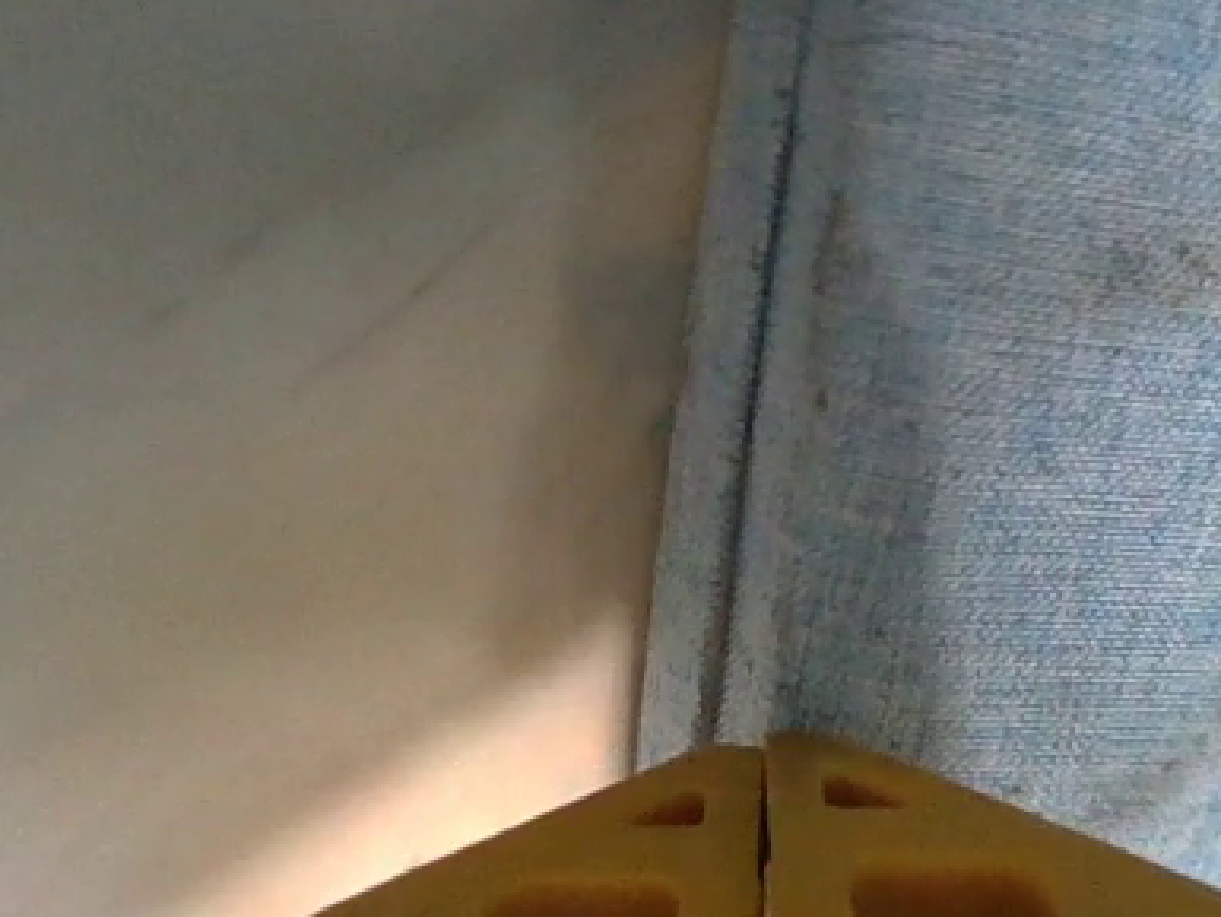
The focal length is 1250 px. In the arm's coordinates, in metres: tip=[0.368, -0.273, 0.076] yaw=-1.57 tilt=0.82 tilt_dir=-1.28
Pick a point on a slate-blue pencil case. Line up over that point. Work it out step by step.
Slate-blue pencil case: at (1140, 217)
Spot straight below the gripper: (562, 684)
Error right in the image ≈ 0.023 m
Error up in the image ≈ 0.043 m
Image right, in the arm's axes = (cos(yaw), sin(yaw)) = (cos(-1.57), sin(-1.57)) = (0.001, -1.000)
Image up, in the arm's axes = (-sin(yaw), cos(yaw)) = (1.000, 0.001)
Move = error right * image right + error up * image up = 0.023 * (0.001, -1.000) + 0.043 * (1.000, 0.001) = (0.043, -0.023) m
Goal = tip + move = (0.368, -0.273) + (0.043, -0.023) = (0.411, -0.296) m
Distance to move = sqrt(0.043^2 + (-0.023)^2) = 0.049 m
Already lined up (within 0.02 m)? 0.049 >= 0.02, so no
